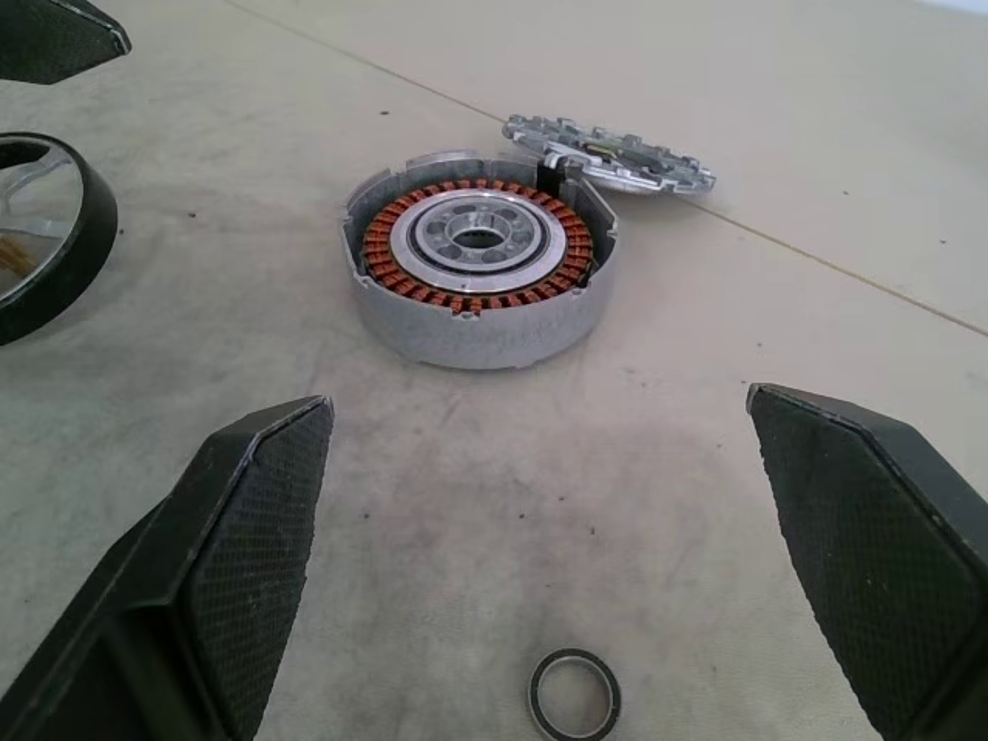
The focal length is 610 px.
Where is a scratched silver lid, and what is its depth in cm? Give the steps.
Location: (615, 161)
Edge pixels: (504, 134), (713, 184)
Size in the image = √((713 - 504)² + (184 - 134)²) = 215 px
Real size ≈ 9.3 cm
Depth = focal length · real size / size in the image = 610 · 9.3 / 215 = 26.4 cm
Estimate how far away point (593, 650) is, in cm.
14.0
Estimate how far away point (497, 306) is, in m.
0.192
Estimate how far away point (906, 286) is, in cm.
23.4
